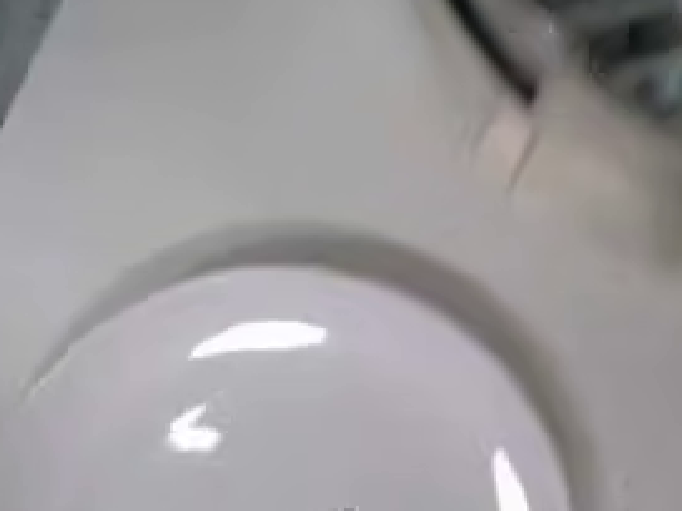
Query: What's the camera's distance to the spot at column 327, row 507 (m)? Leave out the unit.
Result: 0.454
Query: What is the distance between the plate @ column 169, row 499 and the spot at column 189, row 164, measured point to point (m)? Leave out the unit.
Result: 0.181
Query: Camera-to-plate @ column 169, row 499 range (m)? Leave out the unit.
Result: 0.458
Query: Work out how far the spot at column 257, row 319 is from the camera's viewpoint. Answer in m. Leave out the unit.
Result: 0.445
